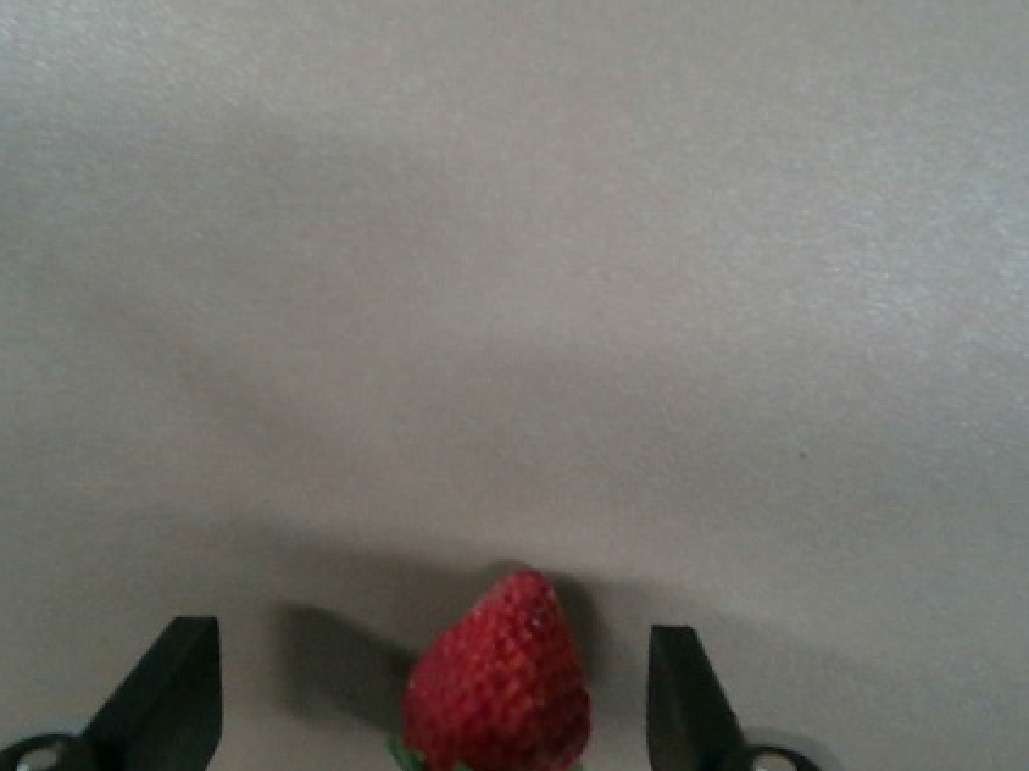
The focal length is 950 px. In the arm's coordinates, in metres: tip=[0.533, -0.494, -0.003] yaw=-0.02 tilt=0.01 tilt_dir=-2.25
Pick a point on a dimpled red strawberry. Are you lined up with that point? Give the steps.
Dimpled red strawberry: pixel (493, 742)
Spot straight below the gripper: (433, 694)
Error right in the image ≈ 0.011 m
Error up in the image ≈ 0.004 m
Image right, in the arm's axes = (cos(yaw), sin(yaw)) = (cos(-0.02), sin(-0.02)) = (1.000, -0.020)
Image up, in the arm's axes = (-sin(yaw), cos(yaw)) = (0.020, 1.000)
Move = error right × image right + error up × image up = 0.011 × (1.000, -0.020) + 0.004 × (0.020, 1.000) = (0.011, 0.004) m
Goal = tip + move = (0.533, -0.494) + (0.011, 0.004) = (0.544, -0.490) m
Distance to move = √(0.011² + 0.004²) = 0.012 m
Lined up (within 0.02 m)? 0.012 < 0.02, so yes
